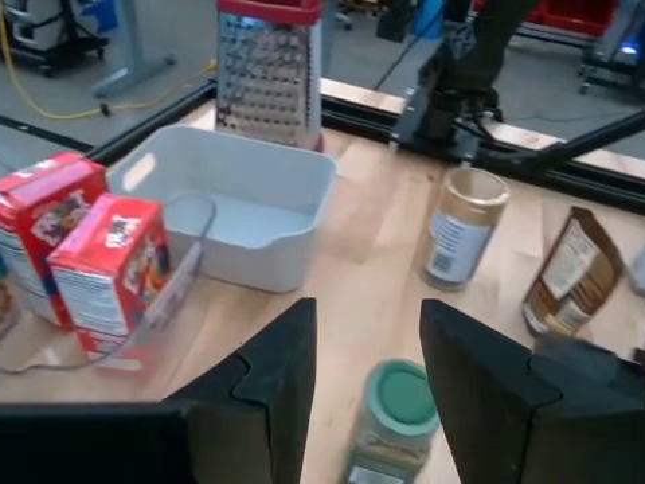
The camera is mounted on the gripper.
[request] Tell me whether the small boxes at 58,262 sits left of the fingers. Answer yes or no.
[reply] Yes.
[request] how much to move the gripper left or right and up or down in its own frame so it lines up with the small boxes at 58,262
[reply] Left by 169mm, down by 39mm.
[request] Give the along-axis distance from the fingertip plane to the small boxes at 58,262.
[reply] About 135mm.
